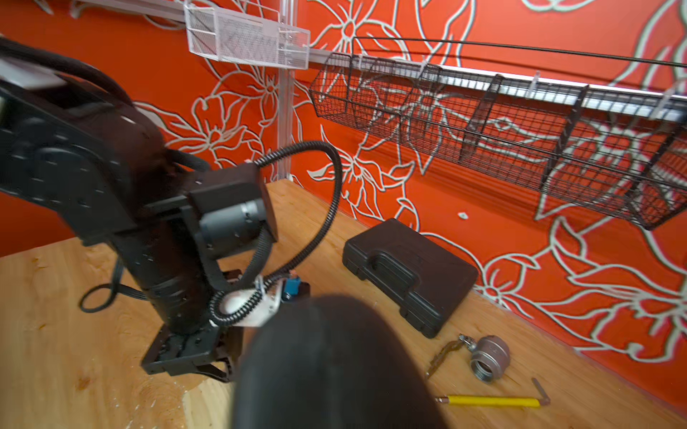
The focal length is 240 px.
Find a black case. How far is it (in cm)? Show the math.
Position in the image: (416, 271)
Edges: (360, 233), (456, 306)
Size in pixels = √((456 − 360)² + (306 − 233)²) = 121 px
Actual size ≈ 23.0 cm
Distance from the camera = focal length × actual size ÷ size in pixels = 240 × 23.0 ÷ 121 = 45.6 cm
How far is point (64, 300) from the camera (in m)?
0.397
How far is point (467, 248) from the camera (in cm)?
56.3
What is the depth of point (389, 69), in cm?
54.4
